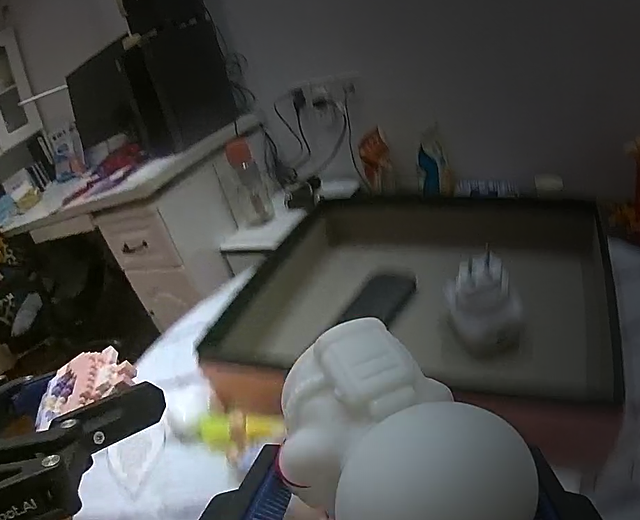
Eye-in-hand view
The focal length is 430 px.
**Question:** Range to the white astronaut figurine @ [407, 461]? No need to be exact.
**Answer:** 8 cm.

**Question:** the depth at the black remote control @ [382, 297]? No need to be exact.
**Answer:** 36 cm.

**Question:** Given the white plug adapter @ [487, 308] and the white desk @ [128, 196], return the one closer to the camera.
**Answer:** The white plug adapter.

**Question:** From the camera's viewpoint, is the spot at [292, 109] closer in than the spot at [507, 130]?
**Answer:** Nope.

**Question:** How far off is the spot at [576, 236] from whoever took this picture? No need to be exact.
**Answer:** 35 cm.

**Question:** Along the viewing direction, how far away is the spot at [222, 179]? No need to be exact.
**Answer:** 126 cm.

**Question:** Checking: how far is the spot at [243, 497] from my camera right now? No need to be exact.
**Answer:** 8 cm.

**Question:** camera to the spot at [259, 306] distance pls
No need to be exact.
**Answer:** 37 cm.

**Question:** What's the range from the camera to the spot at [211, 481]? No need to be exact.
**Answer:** 26 cm.

